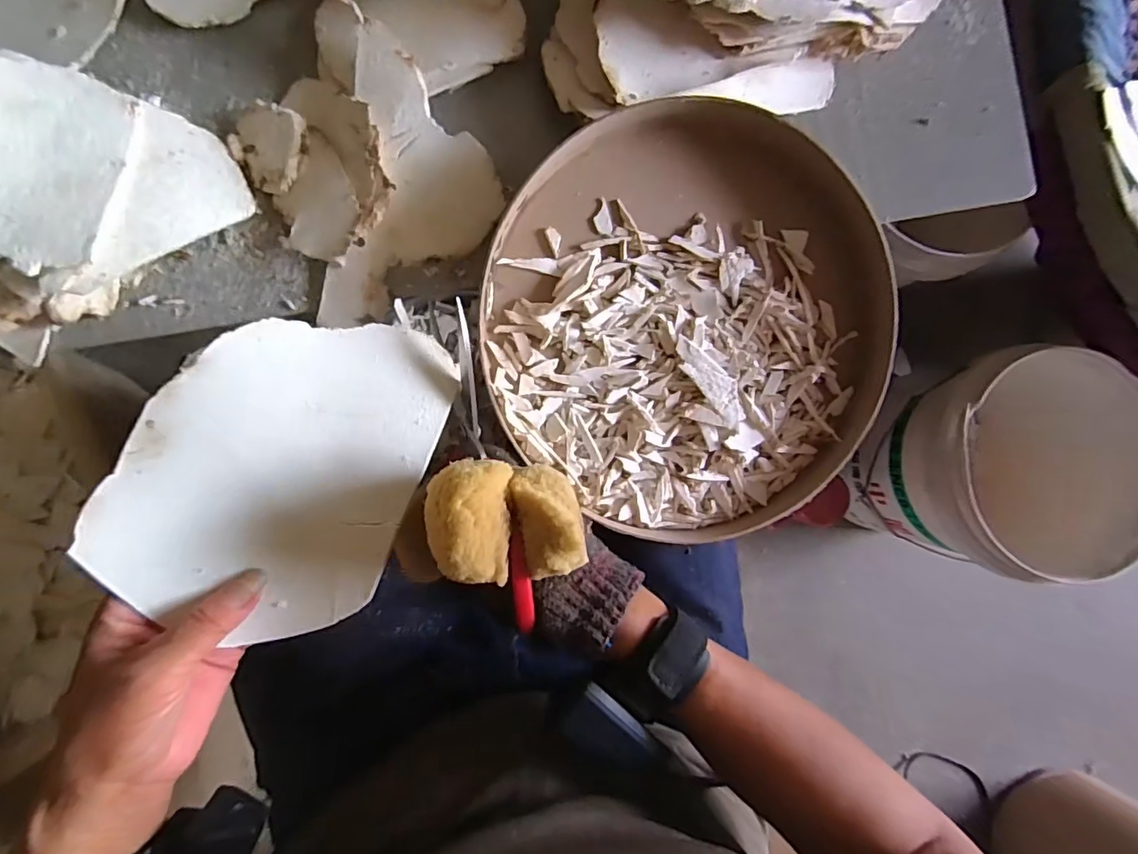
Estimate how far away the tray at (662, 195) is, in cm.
39.5
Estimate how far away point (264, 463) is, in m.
0.275
